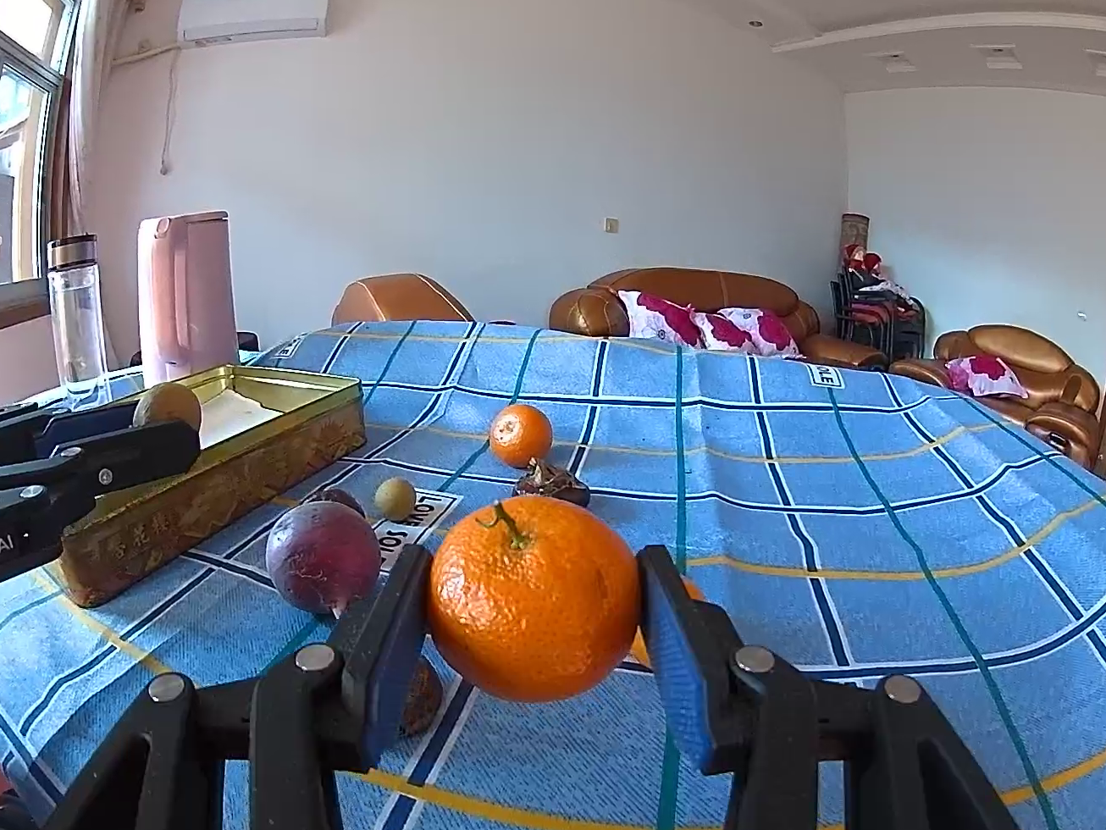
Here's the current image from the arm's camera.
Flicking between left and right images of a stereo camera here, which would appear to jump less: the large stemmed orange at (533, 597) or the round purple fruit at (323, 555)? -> the round purple fruit
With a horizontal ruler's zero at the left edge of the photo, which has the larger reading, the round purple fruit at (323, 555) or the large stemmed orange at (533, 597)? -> the large stemmed orange
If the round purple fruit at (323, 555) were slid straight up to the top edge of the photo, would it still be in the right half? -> no
